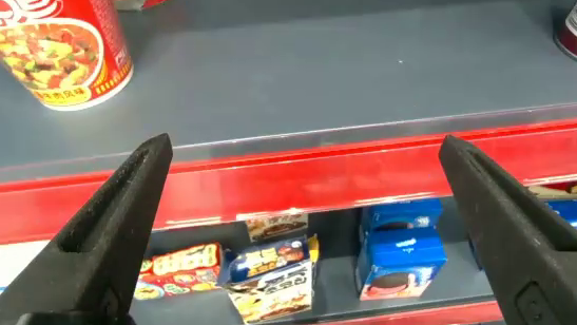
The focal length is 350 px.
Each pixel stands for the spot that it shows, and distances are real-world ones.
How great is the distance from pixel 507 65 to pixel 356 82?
9.9 cm

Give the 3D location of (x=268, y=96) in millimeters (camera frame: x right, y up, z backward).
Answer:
(-12, 39, -206)

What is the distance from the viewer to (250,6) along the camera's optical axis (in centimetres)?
27.7

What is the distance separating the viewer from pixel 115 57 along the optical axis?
0.20 m

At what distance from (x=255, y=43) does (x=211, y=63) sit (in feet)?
0.12

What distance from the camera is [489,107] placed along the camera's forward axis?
0.20 meters

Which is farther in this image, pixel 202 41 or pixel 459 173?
pixel 202 41

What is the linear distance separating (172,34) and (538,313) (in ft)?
0.86

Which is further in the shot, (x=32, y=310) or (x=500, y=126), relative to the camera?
(x=500, y=126)

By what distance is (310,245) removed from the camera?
1.354 ft

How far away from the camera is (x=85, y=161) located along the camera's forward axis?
17.8cm

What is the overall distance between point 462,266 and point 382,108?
0.45 m

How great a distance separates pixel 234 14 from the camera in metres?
0.27

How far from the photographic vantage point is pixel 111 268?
79 mm

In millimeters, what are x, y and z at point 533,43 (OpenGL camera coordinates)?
(165, 80, -236)

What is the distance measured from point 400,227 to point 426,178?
10.86 inches

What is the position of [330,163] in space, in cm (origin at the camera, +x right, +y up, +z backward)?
(2.3, 0.0, -18.7)

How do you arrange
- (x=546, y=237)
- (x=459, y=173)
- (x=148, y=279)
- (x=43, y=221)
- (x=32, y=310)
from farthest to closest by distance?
(x=148, y=279), (x=43, y=221), (x=459, y=173), (x=546, y=237), (x=32, y=310)

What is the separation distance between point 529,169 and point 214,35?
0.732ft

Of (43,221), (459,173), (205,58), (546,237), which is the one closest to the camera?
(546,237)

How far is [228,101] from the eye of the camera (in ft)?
0.67

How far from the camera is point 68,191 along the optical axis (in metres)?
0.18

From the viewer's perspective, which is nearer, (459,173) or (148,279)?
(459,173)
